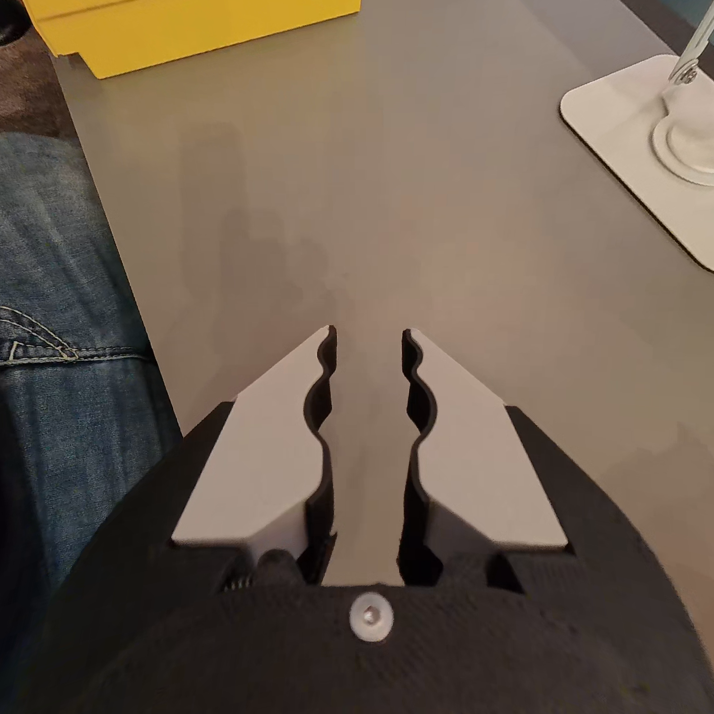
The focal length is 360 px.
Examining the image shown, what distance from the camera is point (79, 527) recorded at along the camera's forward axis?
244mm

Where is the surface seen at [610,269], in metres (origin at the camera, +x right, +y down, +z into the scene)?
(0.206, -0.070, 0.286)

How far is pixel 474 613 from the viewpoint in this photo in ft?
0.159

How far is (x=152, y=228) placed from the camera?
0.294m

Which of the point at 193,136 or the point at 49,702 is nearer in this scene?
the point at 49,702

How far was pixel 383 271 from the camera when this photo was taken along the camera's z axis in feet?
0.930

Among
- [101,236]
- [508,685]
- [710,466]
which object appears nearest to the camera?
[508,685]

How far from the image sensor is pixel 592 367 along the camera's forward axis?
0.845 feet

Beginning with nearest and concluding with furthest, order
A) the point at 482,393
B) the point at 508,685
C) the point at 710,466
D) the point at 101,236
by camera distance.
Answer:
the point at 508,685
the point at 482,393
the point at 710,466
the point at 101,236

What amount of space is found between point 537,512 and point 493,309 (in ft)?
0.752

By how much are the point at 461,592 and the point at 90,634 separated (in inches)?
2.07

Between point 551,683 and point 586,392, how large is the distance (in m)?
0.253

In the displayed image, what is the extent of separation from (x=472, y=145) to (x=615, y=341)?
21.0 cm

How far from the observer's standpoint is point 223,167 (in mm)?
316

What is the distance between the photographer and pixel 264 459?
7.8 centimetres

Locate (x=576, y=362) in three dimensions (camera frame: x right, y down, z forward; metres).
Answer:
(0.162, 0.004, 0.259)

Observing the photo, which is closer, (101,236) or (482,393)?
(482,393)

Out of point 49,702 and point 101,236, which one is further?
point 101,236

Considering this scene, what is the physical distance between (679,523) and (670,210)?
253mm

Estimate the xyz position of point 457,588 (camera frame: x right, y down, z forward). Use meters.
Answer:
(0.016, 0.036, 0.054)

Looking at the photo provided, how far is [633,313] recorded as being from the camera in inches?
10.74

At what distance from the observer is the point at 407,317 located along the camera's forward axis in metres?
0.270

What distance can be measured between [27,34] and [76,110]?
5.616 feet
